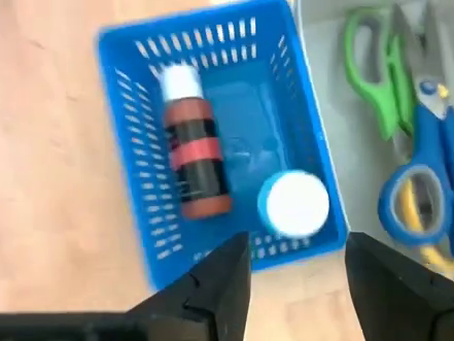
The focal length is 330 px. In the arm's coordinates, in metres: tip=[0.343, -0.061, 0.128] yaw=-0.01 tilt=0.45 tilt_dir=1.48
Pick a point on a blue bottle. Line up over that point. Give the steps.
Blue bottle: at (293, 202)
Spot straight below the gripper: (286, 238)
Error right in the image: about 0.003 m
Error up in the image: about 0.015 m
Image right, in the arm's axes = (cos(yaw), sin(yaw)) = (cos(-0.01), sin(-0.01)) = (1.000, -0.010)
Image up, in the arm's axes = (-sin(yaw), cos(yaw)) = (0.010, 1.000)
Move = error right * image right + error up * image up = 0.003 * (1.000, -0.010) + 0.015 * (0.010, 1.000) = (0.003, 0.015) m
New position = tip + move = (0.343, -0.061) + (0.003, 0.015) = (0.346, -0.046) m
Length of the move = sqrt(0.003^2 + 0.015^2) = 0.015 m
Already lined up (within 0.02 m)? 0.015 < 0.02, so yes
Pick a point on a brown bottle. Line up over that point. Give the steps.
Brown bottle: at (193, 145)
Spot straight below the gripper: (286, 238)
Error right in the image: about -0.052 m
Error up in the image: about 0.053 m
Image right, in the arm's axes = (cos(yaw), sin(yaw)) = (cos(-0.01), sin(-0.01)) = (1.000, -0.010)
Image up, in the arm's axes = (-sin(yaw), cos(yaw)) = (0.010, 1.000)
Move = error right * image right + error up * image up = -0.052 * (1.000, -0.010) + 0.053 * (0.010, 1.000) = (-0.051, 0.054) m
New position = tip + move = (0.343, -0.061) + (-0.051, 0.054) = (0.292, -0.007) m
Length of the move = sqrt((-0.051)^2 + 0.054^2) = 0.074 m
Already lined up (within 0.02 m)? 0.074 >= 0.02, so no
